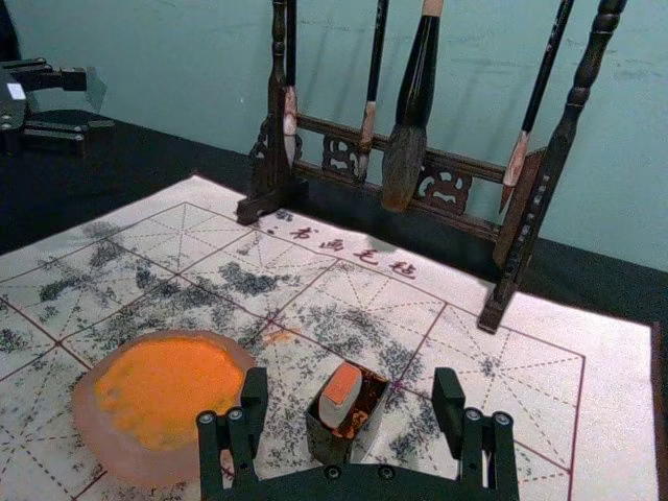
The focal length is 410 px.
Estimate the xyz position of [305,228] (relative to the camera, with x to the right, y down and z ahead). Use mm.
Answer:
(-26, -23, 417)

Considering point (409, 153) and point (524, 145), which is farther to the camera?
point (409, 153)

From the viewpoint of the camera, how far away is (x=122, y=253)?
1.187 ft

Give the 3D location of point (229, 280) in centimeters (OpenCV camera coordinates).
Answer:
(-8.4, 2.4, 33.8)

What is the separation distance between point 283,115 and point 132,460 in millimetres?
303

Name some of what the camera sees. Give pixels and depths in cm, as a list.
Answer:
- block (341, 395): 16.1 cm
- small dark open box (332, 446): 19.1 cm

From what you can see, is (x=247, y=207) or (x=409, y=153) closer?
(x=409, y=153)

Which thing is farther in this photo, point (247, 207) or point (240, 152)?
point (240, 152)

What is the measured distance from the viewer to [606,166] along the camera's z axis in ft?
1.231

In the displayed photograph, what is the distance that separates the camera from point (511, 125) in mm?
402

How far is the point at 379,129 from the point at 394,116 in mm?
23

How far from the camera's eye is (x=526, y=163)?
28.3 cm

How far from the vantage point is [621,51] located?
33.7 centimetres

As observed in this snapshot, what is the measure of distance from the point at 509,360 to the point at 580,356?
0.171ft

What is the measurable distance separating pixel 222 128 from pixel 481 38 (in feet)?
1.193

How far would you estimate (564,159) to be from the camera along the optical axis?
0.889 feet

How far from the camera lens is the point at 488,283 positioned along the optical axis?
1.157 feet

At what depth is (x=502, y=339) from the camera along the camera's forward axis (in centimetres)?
29.6
